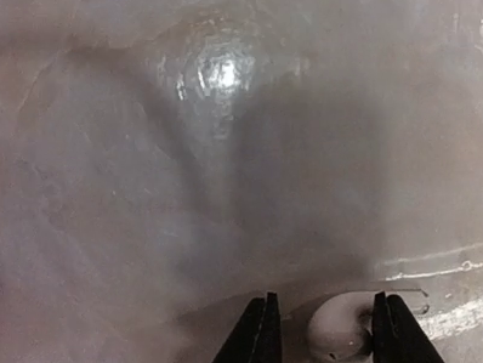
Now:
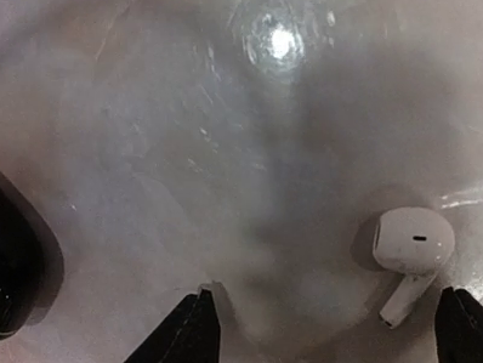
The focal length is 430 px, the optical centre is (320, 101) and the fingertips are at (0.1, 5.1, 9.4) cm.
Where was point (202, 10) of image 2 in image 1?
[125, 73]
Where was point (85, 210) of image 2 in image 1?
[2, 254]
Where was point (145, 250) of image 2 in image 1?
[59, 299]
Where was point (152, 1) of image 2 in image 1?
[76, 58]
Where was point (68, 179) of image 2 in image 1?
out of view
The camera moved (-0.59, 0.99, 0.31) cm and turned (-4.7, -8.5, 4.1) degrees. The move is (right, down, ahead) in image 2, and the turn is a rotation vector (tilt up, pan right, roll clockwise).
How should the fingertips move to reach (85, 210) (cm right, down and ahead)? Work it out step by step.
Same point in image 1: (2, 254)
Lens distortion: too large to triangulate
Depth ≈ 9.9 cm
Right of the camera ≈ -6.2 cm
Down from the camera ≈ 2.9 cm
From the fingertips = (right, down, depth) − fingertips = (-6.2, 2.9, 9.9) − (0.1, 5.1, 9.4) = (-6.3, -2.2, 0.5) cm
Between the fingers? no
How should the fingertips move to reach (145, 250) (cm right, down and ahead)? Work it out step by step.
Same point in image 1: (59, 299)
Lens distortion: too large to triangulate
Depth ≈ 9.9 cm
Right of the camera ≈ -4.5 cm
Down from the camera ≈ 3.8 cm
From the fingertips = (right, down, depth) − fingertips = (-4.5, 3.8, 9.9) − (0.1, 5.1, 9.4) = (-4.6, -1.3, 0.5) cm
Between the fingers? maybe
